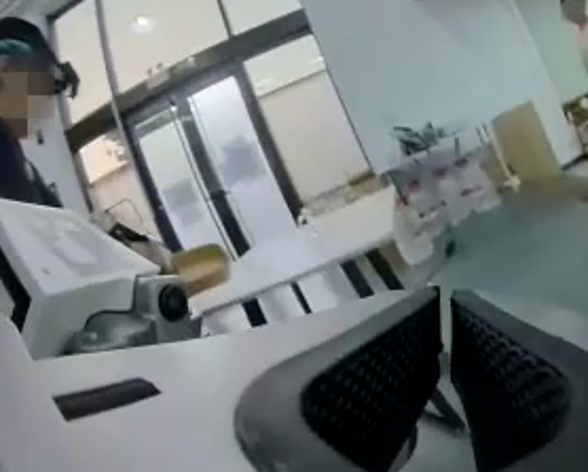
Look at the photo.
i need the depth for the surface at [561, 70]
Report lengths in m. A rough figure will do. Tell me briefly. Somewhere near 2.5 meters.
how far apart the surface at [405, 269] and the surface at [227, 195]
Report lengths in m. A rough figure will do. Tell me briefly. Approximately 2.2 meters.
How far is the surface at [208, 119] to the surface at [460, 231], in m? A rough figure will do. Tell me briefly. roughly 2.9 meters
